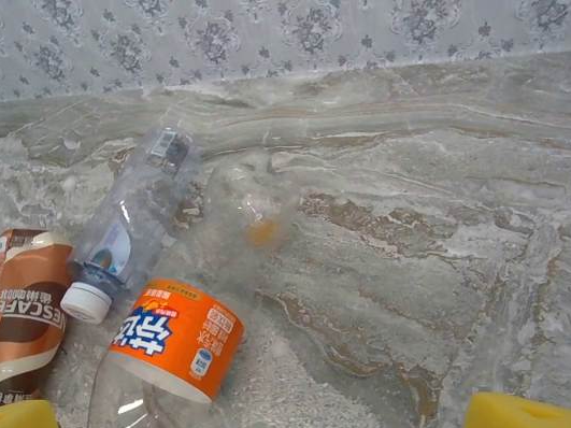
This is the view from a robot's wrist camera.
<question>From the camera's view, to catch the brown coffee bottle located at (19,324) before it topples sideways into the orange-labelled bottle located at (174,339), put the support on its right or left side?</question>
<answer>right</answer>
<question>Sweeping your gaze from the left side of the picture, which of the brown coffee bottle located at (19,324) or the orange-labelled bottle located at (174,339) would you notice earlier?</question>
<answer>the brown coffee bottle</answer>
